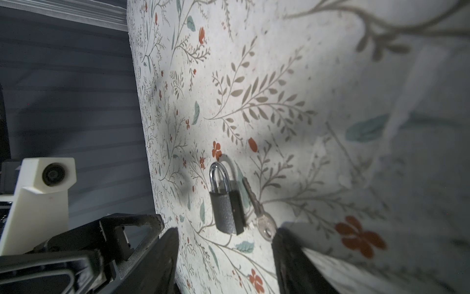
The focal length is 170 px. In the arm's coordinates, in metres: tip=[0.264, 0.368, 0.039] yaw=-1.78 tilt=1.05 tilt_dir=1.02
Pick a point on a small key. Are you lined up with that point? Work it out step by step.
Small key: at (266, 226)
Where the gripper would land if lowered vertically: (259, 221)
Error right in the picture ≈ 0.007 m
Error up in the picture ≈ 0.000 m
Picture right, in the arm's axes = (cos(yaw), sin(yaw)) = (cos(-1.78), sin(-1.78)) = (-0.208, -0.978)
Picture up, in the arm's axes = (-sin(yaw), cos(yaw)) = (0.978, -0.208)
Move = error right × picture right + error up × picture up = 0.007 × (-0.208, -0.978) + 0.000 × (0.978, -0.208) = (-0.001, -0.007) m
Goal = tip + move = (0.264, 0.368) + (-0.001, -0.007) = (0.263, 0.361) m
Length of the move = √((-0.001)² + (-0.007)²) = 0.007 m
Lined up (within 0.02 m)? 0.007 < 0.02, so yes
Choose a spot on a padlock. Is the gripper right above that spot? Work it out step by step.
Padlock: at (227, 208)
Where the gripper would land if lowered vertically: (259, 221)
Error right in the picture ≈ -0.021 m
Error up in the picture ≈ 0.002 m
Picture right, in the arm's axes = (cos(yaw), sin(yaw)) = (cos(-1.78), sin(-1.78)) = (-0.208, -0.978)
Picture up, in the arm's axes = (-sin(yaw), cos(yaw)) = (0.978, -0.208)
Move = error right × picture right + error up × picture up = -0.021 × (-0.208, -0.978) + 0.002 × (0.978, -0.208) = (0.006, 0.020) m
Goal = tip + move = (0.264, 0.368) + (0.006, 0.020) = (0.270, 0.388) m
Length of the move = √(0.006² + 0.020²) = 0.021 m
Lined up (within 0.02 m)? 0.021 ≥ 0.02, so no
